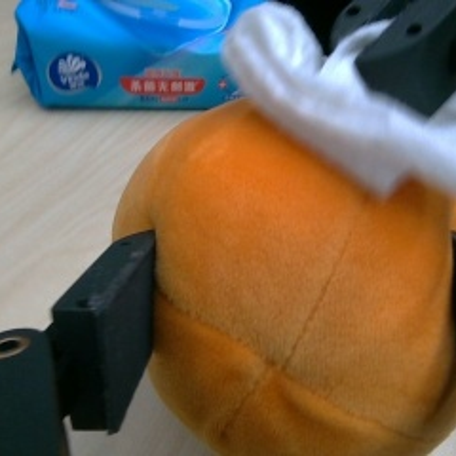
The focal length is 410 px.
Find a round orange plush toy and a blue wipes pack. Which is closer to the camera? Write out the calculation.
Round orange plush toy: at (306, 365), depth ≈ 7.3 cm
Blue wipes pack: at (109, 52), depth ≈ 27.9 cm
Comparison: 7.3 < 27.9
Closer to the camera: round orange plush toy
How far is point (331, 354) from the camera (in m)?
0.075
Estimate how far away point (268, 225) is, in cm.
7.6
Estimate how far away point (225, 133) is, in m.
0.081
